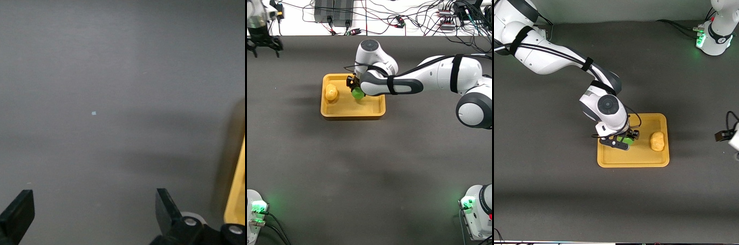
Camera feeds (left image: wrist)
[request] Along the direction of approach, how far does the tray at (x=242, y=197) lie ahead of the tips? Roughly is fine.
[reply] 22 centimetres.
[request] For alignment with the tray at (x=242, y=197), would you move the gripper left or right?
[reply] Right.
